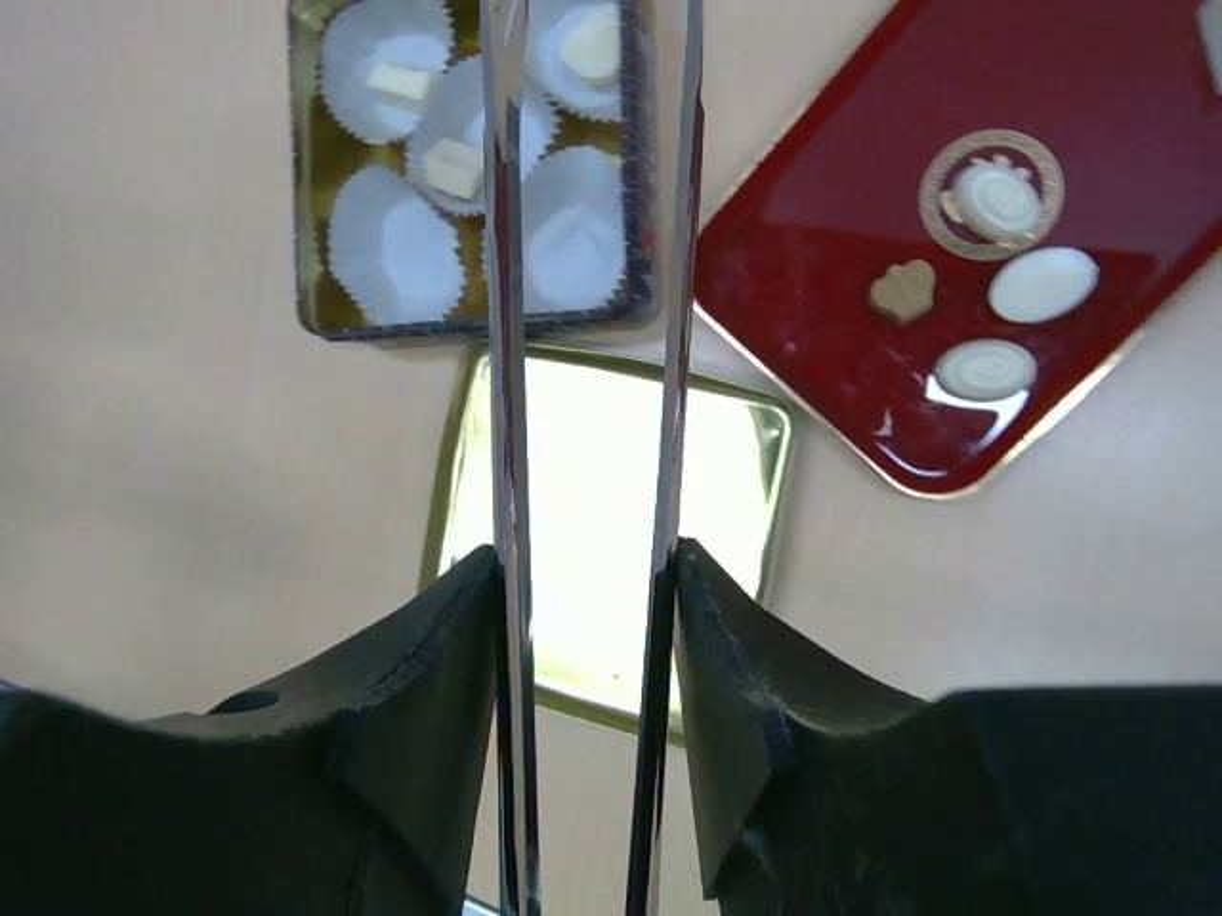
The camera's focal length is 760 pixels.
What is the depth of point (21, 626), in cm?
49.8
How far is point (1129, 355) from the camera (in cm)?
30.8
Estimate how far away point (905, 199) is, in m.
0.329
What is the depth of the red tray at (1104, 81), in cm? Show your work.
Actual size ~ 16.5 cm
Opposite edges: (848, 65), (1138, 327)
Apparent size = sqrt((1138 - 848)**2 + (327 - 65)**2) = 391 px
Depth = focal length * actual size / apparent size = 760 * 16.5 / 391 = 32.1 cm
